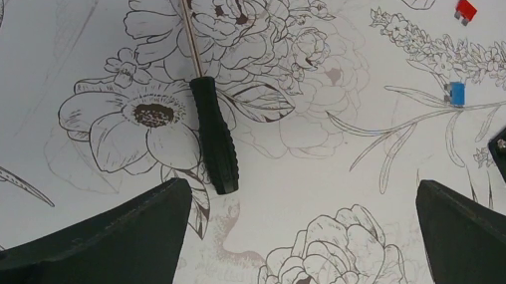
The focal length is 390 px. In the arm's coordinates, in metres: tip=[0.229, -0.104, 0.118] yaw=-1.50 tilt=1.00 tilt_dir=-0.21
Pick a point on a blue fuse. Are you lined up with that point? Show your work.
Blue fuse: at (456, 88)
Spot straight below the gripper: (231, 178)
Gap right in the picture ~ 0.197 m
Gap up in the picture ~ 0.075 m
Picture right, in the arm's axes = (cos(yaw), sin(yaw)) = (cos(-1.50), sin(-1.50)) = (0.071, -0.997)
Picture up, in the arm's axes = (-sin(yaw), cos(yaw)) = (0.997, 0.071)
Move = gap right * picture right + gap up * picture up = 0.197 * (0.071, -0.997) + 0.075 * (0.997, 0.071) = (0.089, -0.191) m
New position = tip + move = (0.229, -0.104) + (0.089, -0.191) = (0.318, -0.295) m
Length of the move = sqrt(0.089**2 + (-0.191)**2) = 0.211 m
Lined up (within 0.02 m)? 0.211 >= 0.02, so no
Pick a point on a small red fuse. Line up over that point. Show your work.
Small red fuse: at (464, 11)
Spot straight below the gripper: (231, 178)
Gap right in the picture ~ 0.207 m
Gap up in the picture ~ 0.144 m
Picture right, in the arm's axes = (cos(yaw), sin(yaw)) = (cos(-1.50), sin(-1.50)) = (0.071, -0.997)
Picture up, in the arm's axes = (-sin(yaw), cos(yaw)) = (0.997, 0.071)
Move = gap right * picture right + gap up * picture up = 0.207 * (0.071, -0.997) + 0.144 * (0.997, 0.071) = (0.158, -0.196) m
New position = tip + move = (0.229, -0.104) + (0.158, -0.196) = (0.387, -0.300) m
Length of the move = sqrt(0.158**2 + (-0.196)**2) = 0.252 m
Lined up already (within 0.02 m)? 0.252 >= 0.02, so no
